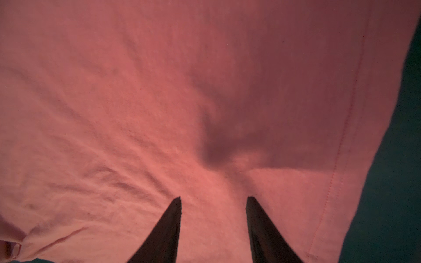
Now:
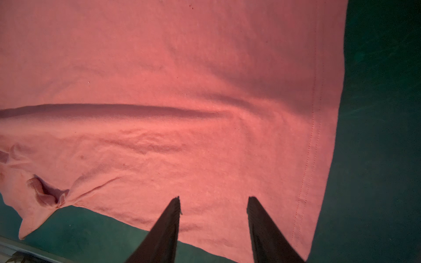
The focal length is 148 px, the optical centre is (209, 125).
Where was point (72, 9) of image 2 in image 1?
out of view
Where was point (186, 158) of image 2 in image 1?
hidden
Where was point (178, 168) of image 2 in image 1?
hidden
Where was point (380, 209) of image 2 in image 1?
out of view
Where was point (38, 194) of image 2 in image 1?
out of view
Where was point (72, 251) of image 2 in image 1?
out of view
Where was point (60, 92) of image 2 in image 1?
out of view
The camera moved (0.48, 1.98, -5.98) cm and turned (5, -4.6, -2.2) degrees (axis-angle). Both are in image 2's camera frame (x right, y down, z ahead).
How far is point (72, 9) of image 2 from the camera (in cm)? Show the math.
In image 1: out of view, so can't triangulate
Estimated depth ≈ 18.9 cm
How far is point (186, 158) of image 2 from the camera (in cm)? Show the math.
In image 1: hidden, so can't triangulate
Estimated depth ≈ 18.8 cm
